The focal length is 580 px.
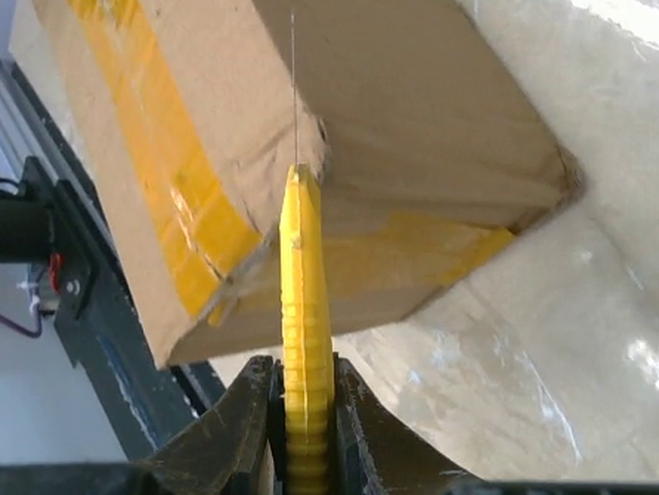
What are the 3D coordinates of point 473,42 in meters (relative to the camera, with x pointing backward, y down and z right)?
(-0.251, -0.085, 0.060)

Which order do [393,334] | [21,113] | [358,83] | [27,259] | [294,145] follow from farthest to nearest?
[21,113] > [27,259] > [393,334] > [358,83] > [294,145]

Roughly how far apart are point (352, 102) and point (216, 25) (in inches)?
1.76

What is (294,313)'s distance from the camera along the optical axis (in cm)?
10.7

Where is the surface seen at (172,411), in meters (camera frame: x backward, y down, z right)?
(-0.439, 0.127, -0.122)

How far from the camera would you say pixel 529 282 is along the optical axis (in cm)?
24.8

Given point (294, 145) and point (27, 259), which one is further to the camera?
point (27, 259)

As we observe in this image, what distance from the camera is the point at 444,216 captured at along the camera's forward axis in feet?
0.617

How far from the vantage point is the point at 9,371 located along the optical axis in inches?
27.65

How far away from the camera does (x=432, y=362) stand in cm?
28.1

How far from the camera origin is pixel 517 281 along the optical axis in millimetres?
251

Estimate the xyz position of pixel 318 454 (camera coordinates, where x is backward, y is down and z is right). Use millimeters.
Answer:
(-102, 37, -2)

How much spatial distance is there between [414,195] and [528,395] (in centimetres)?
12.8

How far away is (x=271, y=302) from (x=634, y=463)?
5.98 inches

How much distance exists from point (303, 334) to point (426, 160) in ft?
0.268

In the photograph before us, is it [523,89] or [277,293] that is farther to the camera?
[523,89]

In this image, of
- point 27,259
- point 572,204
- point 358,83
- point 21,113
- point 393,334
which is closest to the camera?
point 358,83

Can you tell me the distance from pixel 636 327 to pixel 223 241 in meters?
0.158

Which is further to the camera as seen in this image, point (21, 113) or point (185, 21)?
point (21, 113)

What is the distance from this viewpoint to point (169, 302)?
7.35 inches

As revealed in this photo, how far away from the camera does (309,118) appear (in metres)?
0.143

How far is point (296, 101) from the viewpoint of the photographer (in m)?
0.146

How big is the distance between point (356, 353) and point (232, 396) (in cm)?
20.8
